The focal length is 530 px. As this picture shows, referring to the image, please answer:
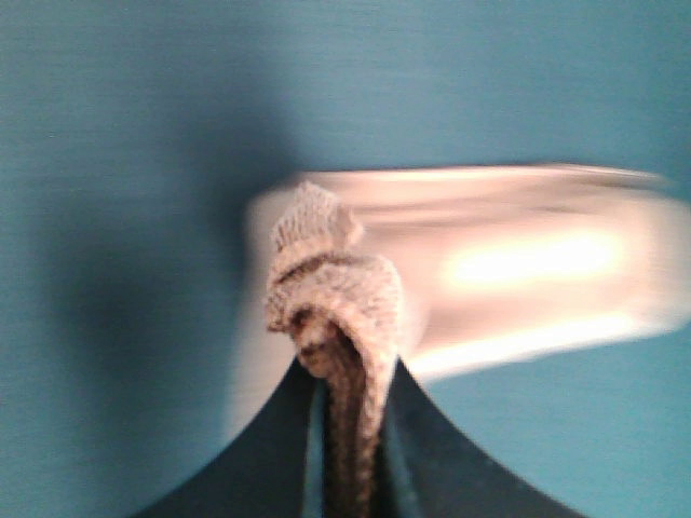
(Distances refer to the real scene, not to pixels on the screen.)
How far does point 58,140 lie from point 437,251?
6.78 inches

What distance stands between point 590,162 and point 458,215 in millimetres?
96

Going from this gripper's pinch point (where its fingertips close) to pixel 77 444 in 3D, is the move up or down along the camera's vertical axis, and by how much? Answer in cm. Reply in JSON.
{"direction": "down", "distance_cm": 5.1}

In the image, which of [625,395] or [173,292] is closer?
[173,292]

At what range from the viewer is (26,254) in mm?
206

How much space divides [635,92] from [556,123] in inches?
2.45

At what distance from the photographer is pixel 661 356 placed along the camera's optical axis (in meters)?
0.33

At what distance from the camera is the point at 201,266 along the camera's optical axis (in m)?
0.23

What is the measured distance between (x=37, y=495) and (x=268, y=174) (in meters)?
0.16

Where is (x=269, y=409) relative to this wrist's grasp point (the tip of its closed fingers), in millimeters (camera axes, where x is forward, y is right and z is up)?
(-35, -12, 4)

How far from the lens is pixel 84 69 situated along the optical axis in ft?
0.70

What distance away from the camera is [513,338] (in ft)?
0.92

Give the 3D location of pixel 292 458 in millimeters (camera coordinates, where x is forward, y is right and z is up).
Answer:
(72, -7, -30)

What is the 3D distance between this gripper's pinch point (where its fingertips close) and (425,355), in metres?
0.15

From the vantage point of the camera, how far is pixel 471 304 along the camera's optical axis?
0.27 m

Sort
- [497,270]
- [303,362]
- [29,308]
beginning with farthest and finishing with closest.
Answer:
[497,270] > [29,308] > [303,362]

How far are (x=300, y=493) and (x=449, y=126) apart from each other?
9.25 inches

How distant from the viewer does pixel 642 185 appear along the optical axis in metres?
0.32

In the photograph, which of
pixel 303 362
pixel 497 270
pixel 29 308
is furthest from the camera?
pixel 497 270

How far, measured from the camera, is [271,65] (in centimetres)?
24.0

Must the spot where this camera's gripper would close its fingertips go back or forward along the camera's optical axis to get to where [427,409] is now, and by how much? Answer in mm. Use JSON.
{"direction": "back", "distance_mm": 34}

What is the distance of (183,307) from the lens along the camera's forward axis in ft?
0.74

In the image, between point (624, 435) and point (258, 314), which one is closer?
point (258, 314)

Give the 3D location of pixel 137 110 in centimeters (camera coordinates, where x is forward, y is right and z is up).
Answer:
(22.1, -8.5, 5.2)

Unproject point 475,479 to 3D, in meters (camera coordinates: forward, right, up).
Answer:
(0.067, 0.016, -0.030)

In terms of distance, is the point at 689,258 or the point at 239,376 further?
the point at 689,258

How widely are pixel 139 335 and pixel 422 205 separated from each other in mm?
140
